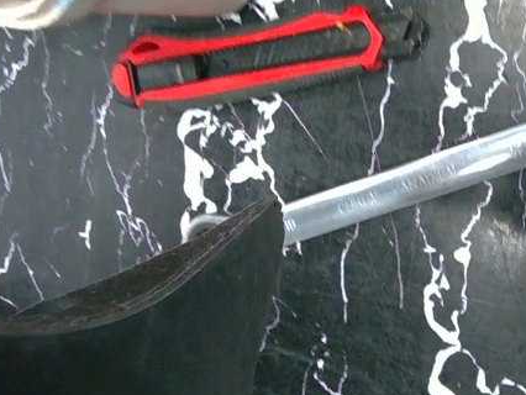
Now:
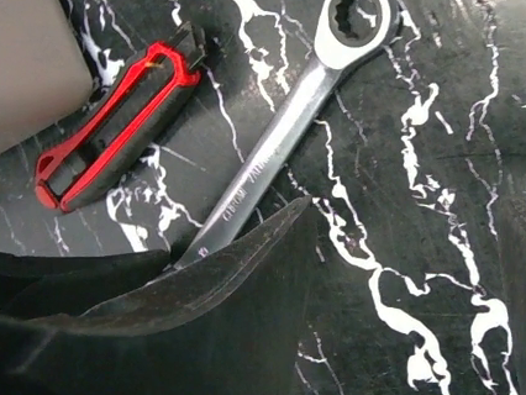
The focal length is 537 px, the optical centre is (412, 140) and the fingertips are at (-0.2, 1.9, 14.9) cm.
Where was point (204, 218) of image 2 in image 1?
[291, 197]
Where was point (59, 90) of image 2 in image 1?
out of view
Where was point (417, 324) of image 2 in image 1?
out of view
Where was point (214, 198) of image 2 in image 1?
[314, 184]
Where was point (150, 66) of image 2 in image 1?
[339, 26]
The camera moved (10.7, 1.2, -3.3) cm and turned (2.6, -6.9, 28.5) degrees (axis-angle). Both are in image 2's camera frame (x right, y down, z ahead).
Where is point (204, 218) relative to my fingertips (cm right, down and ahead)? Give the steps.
In image 1: (291, 197)
Lens distortion: small
Corrected for the turn = (291, 197) rotated by (-2.6, 6.9, -28.5) degrees = (401, 255)
Disparity in x = 401 − 204 = 197 px
Pixels from centre = 401 − 412 = -11 px
Depth = (focal length × move right − pixels from centre × move ahead) ÷ disparity = (537 × 10.7 − (-11) × (-3.3)) ÷ 197 = (5745.9 − 36.3) ÷ 197 = 5709.6 ÷ 197 = 29.0 cm
Right of the camera = (x − centre x) × depth ÷ focal length = (204 − 412) × 29.0 ÷ 537 = -11.2 cm
Down from the camera = (y − centre y) × depth ÷ focal length = (218 − 140) × 29.0 ÷ 537 = 4.2 cm
Offset = (right, down, depth) − fingertips = (-11.2, 4.2, 29.0) − (-0.2, 1.9, 14.9) = (-11.0, 2.3, 14.1) cm
Between the fingers? no
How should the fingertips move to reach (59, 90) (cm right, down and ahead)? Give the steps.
In image 1: out of view, so can't triangulate
Depth by eye ≈ 26.6 cm
Right of the camera ≈ -17.7 cm
Down from the camera ≈ -2.5 cm
Offset = (right, down, depth) − fingertips = (-17.7, -2.5, 26.6) − (-0.2, 1.9, 14.9) = (-17.5, -4.4, 11.7) cm
Between the fingers? no
